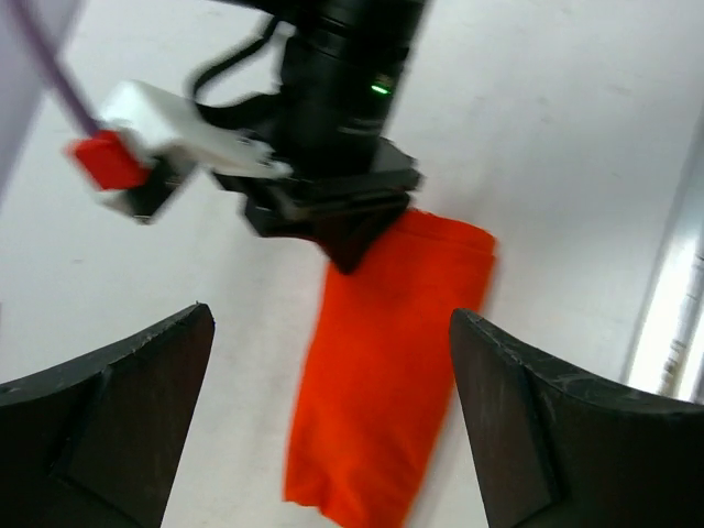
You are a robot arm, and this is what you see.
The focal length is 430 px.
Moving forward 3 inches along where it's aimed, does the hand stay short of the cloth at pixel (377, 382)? no
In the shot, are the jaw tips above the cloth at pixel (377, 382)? Yes.
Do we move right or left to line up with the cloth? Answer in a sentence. With the gripper as reference, the cloth sits to the right.
